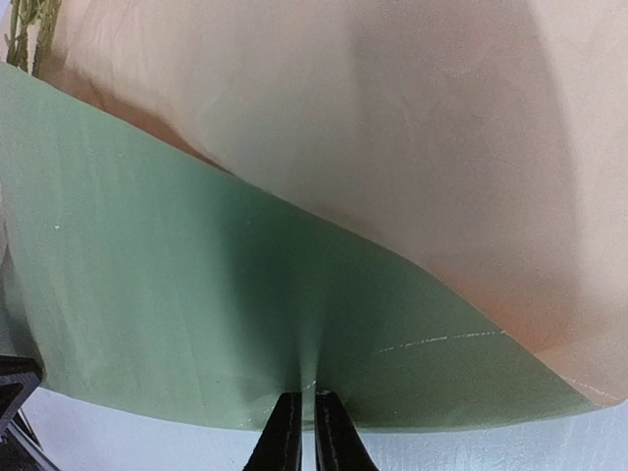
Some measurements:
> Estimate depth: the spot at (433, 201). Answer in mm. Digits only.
76
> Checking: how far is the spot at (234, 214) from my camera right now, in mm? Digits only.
95
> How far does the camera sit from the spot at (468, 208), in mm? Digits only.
73
